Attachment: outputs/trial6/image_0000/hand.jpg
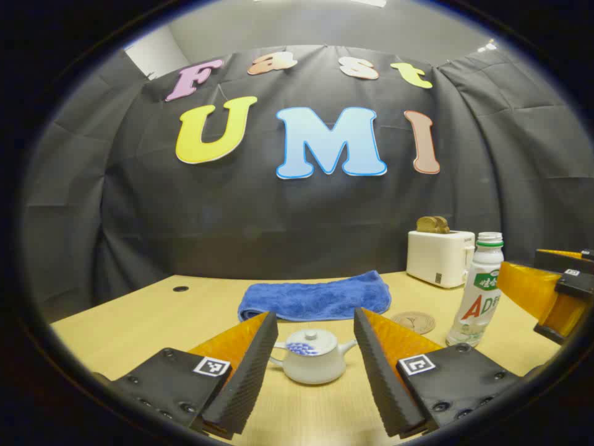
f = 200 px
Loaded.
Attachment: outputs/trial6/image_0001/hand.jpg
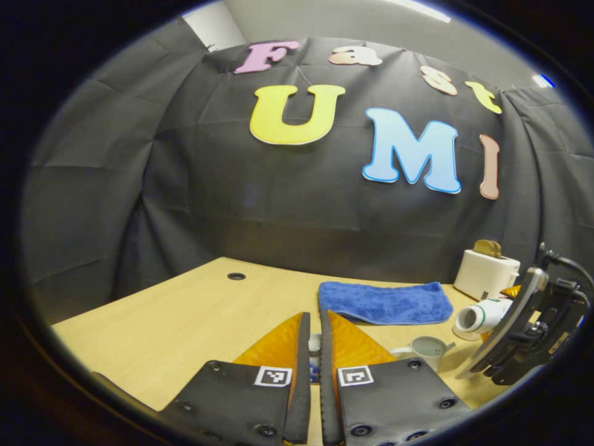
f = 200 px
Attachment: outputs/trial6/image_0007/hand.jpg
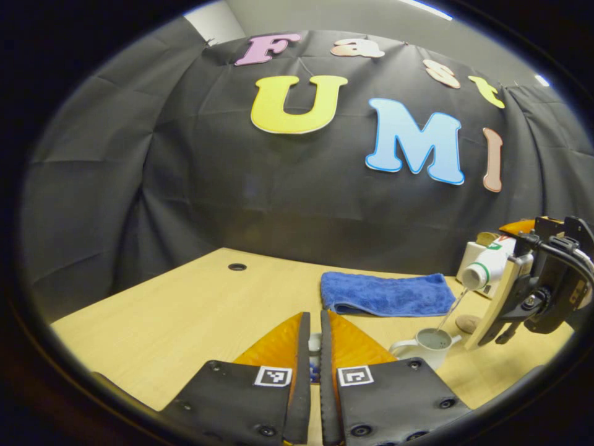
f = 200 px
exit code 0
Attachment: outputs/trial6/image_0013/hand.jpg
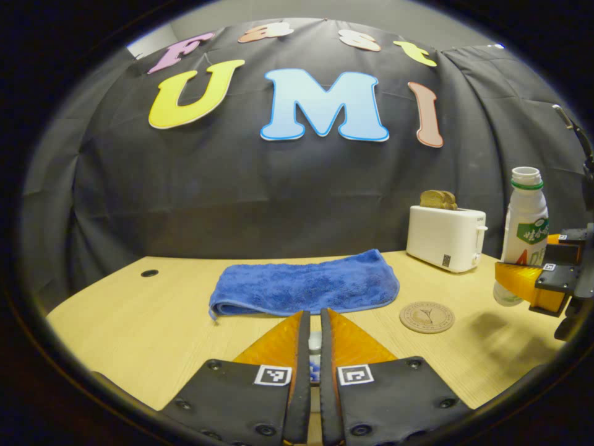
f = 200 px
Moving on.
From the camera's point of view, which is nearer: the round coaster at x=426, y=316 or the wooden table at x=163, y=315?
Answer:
The round coaster.
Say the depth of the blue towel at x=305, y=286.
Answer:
0.356 m.
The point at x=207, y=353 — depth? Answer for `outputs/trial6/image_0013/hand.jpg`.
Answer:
0.192 m.
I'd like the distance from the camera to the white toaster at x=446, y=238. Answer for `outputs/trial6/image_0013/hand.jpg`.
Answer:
0.393 m.
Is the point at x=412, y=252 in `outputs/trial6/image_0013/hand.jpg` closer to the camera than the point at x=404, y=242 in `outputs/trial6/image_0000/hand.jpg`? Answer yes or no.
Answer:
Yes.
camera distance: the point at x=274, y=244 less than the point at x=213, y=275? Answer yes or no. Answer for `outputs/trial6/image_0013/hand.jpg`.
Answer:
No.
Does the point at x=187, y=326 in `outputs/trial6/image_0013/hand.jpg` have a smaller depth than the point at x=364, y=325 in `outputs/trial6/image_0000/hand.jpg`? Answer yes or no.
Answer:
No.
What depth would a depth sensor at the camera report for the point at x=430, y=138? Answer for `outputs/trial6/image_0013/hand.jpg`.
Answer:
0.554 m.
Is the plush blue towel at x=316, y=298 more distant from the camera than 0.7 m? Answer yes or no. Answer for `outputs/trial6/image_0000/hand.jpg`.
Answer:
No.
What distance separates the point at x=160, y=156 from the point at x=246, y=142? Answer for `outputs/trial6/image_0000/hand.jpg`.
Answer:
0.410 m.
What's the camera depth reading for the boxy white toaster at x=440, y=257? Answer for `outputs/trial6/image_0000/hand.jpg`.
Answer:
0.442 m.
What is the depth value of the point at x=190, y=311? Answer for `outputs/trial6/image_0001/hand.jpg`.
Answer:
0.350 m.
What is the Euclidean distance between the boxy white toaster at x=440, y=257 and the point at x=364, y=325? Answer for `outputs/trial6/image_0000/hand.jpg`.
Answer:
0.488 m.
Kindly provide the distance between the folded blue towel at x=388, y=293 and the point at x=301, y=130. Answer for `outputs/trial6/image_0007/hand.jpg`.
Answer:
0.644 m.
